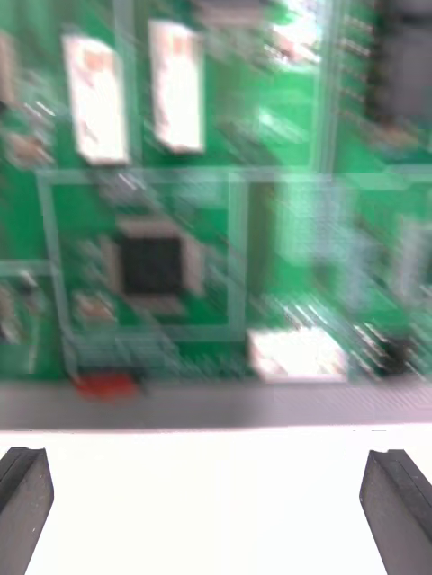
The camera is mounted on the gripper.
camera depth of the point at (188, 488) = 9.7 inches.
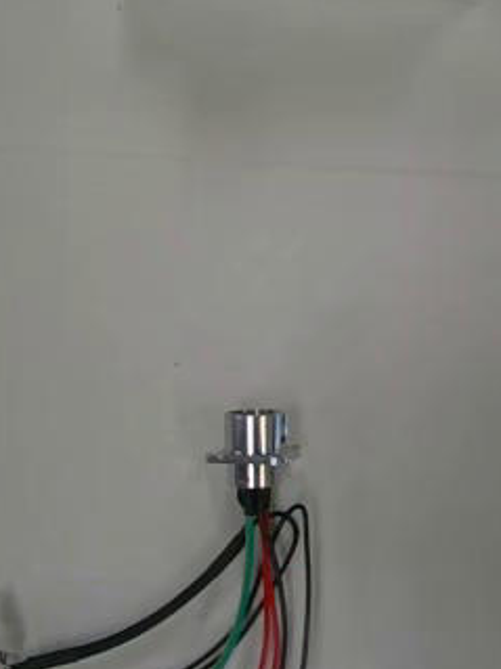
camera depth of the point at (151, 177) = 17.5 inches.
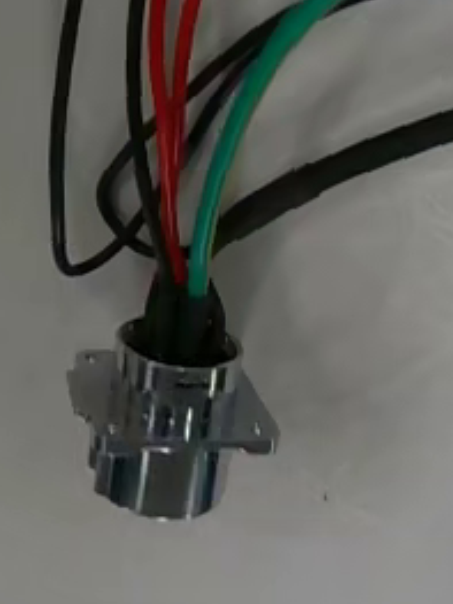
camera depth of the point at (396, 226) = 6.1 inches.
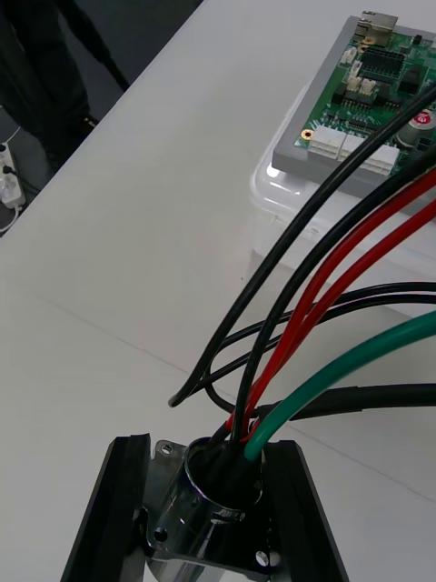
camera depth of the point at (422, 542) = 10.1 inches.
